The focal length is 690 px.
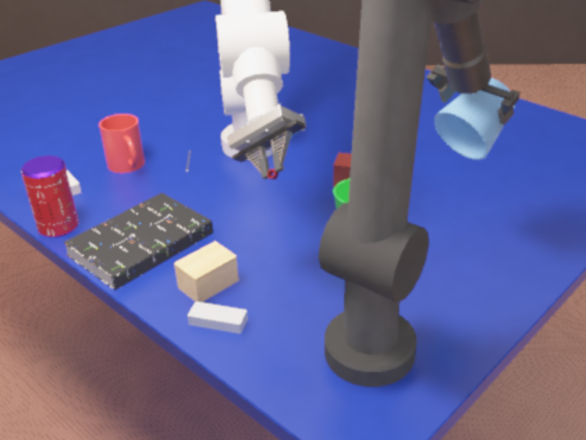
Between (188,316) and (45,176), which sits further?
(45,176)

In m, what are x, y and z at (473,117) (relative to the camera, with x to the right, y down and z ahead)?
(0.246, -0.139, 0.928)

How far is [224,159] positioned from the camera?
1364mm

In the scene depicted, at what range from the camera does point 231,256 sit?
1029 mm

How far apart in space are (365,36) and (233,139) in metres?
0.30

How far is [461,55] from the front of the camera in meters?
0.86

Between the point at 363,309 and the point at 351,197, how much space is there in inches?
5.82

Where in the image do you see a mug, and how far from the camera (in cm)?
[121, 142], 129.5 cm

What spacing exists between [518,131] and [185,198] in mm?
703

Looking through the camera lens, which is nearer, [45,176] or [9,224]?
[45,176]

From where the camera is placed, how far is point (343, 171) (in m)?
1.24

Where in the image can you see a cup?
(476, 114)

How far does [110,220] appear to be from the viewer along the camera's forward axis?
1.15 metres

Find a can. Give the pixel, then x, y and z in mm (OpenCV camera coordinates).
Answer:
(50,195), at (-382, -39, 1116)

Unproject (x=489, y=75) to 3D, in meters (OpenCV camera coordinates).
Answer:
(0.260, -0.191, 0.902)

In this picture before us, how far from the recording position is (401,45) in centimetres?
66.2

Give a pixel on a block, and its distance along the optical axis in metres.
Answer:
(217,318), 0.964 metres

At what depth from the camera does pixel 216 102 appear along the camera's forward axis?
1581 mm

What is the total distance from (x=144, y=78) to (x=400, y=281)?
111.6cm

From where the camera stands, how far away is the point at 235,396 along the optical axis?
884 mm

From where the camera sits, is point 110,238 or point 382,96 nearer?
point 382,96
